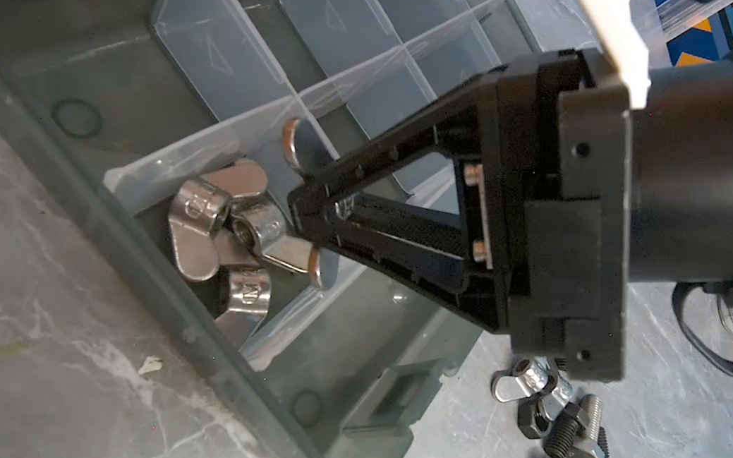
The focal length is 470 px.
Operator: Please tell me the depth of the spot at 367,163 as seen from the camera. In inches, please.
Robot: Maybe 5.6 inches.
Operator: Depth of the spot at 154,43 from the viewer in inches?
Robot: 9.1 inches or so.
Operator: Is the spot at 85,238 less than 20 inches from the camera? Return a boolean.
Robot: true
